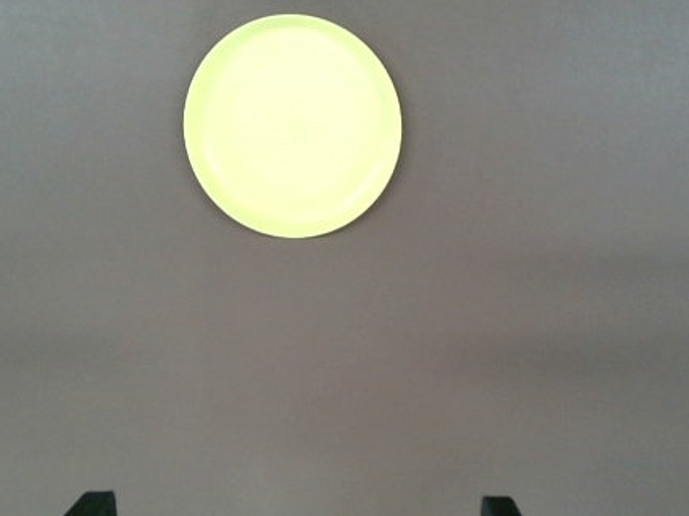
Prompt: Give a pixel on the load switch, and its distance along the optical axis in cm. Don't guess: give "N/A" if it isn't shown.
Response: N/A

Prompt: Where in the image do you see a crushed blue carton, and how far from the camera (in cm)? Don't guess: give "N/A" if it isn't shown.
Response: N/A

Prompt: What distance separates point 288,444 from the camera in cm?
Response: 62.0 cm.

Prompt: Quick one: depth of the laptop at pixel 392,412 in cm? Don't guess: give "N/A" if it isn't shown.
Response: N/A

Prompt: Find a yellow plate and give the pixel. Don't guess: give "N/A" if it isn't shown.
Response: 291,125

